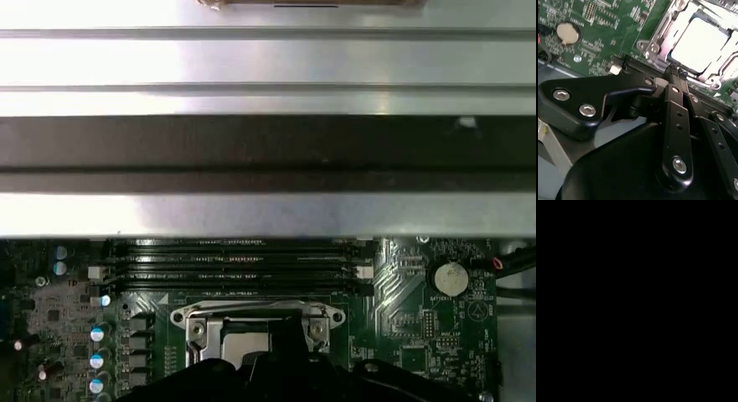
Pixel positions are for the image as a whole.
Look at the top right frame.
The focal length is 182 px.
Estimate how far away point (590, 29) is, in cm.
17.2
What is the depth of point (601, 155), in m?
0.06
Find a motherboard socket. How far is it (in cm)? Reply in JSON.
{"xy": [652, 49], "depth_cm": 17.6}
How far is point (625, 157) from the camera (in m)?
0.07
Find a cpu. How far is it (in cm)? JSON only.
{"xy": [699, 45], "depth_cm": 16.8}
